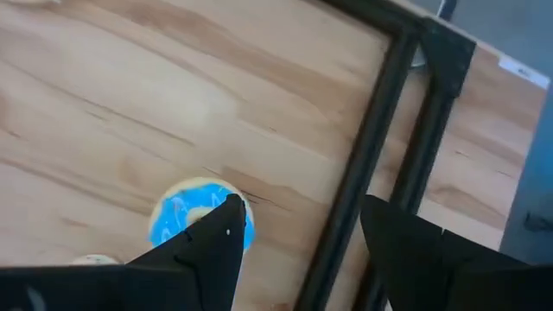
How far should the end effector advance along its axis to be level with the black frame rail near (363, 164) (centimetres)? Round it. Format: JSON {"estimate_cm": 15}
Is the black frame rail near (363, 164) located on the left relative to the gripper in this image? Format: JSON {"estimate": false}
